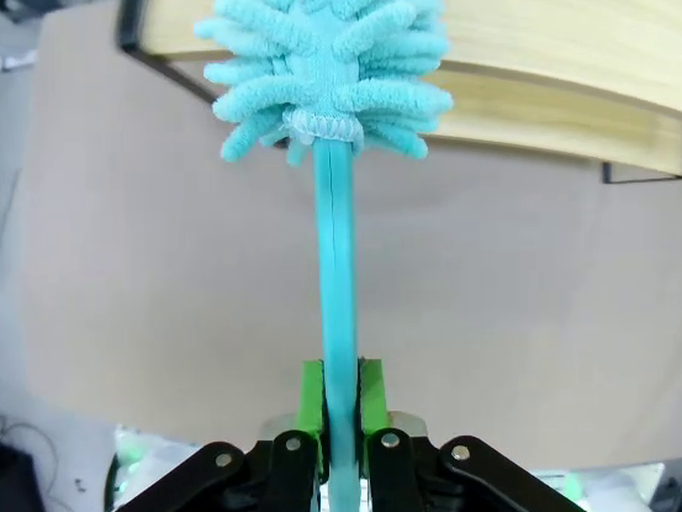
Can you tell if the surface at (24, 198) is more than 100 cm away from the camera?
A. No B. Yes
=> A.
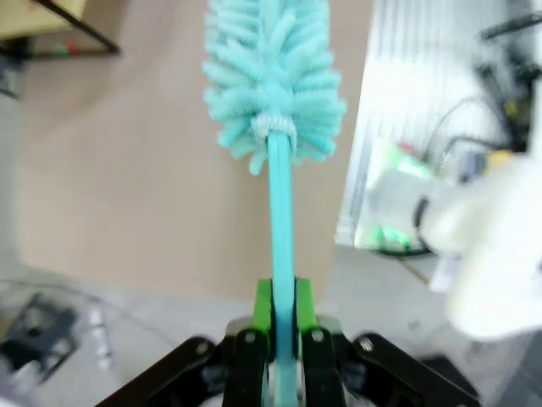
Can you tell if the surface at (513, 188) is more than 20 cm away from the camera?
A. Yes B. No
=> A.
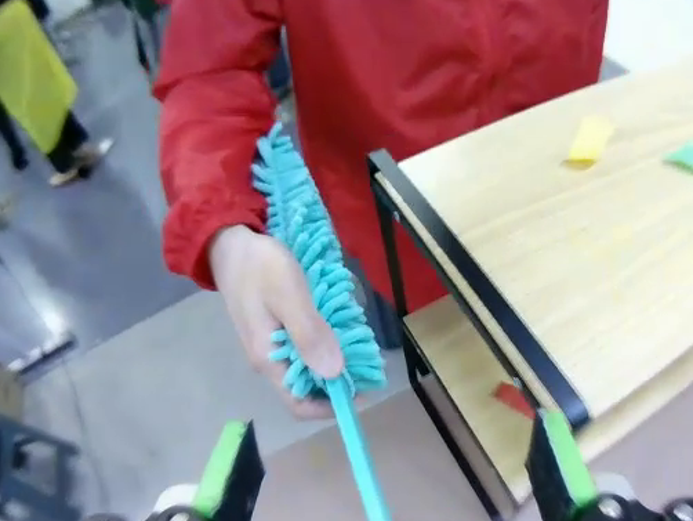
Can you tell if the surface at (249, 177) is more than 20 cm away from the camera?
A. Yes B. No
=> A.
